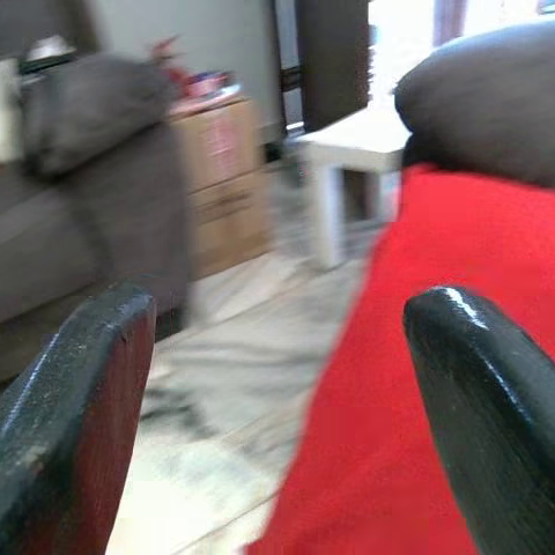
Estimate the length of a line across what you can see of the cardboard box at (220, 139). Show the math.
Real size ≈ 16.7 cm
Edges: (211, 110), (232, 178)
Apparent size = √((232 − 211)² + (178 − 110)²) = 71 px
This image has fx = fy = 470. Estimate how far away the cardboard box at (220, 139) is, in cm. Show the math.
Distance from the camera = focal length × real size ÷ apparent size = 470 × 16.7 ÷ 71 = 110.5 cm
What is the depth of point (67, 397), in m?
0.060
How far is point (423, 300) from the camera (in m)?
0.095
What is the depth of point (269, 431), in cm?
81.2
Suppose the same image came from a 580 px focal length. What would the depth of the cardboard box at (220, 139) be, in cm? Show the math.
Distance from the camera = focal length × real size ÷ apparent size = 580 × 16.7 ÷ 71 = 136.4 cm
